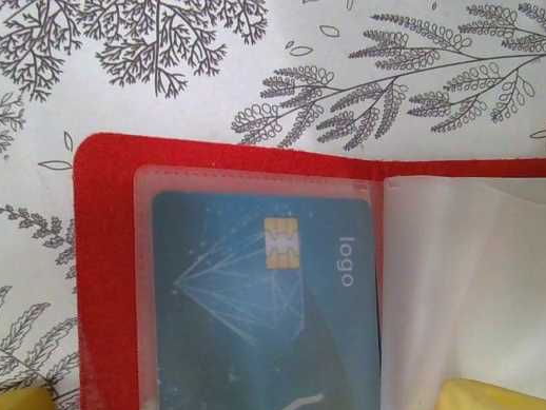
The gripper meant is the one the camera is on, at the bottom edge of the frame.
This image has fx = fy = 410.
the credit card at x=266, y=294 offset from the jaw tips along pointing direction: 0.7 cm
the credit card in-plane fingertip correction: Right: 0.5 cm; up: 2.5 cm
